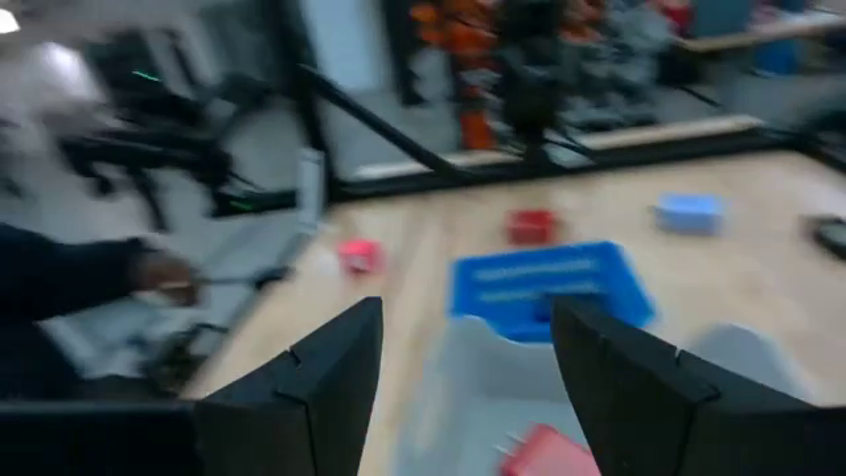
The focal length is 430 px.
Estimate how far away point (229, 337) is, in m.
0.473
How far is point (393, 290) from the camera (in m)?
0.491
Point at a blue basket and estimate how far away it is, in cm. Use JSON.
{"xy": [500, 282], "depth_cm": 41.2}
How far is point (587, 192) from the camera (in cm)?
60.4
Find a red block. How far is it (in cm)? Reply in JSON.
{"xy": [360, 251], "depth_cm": 52.7}
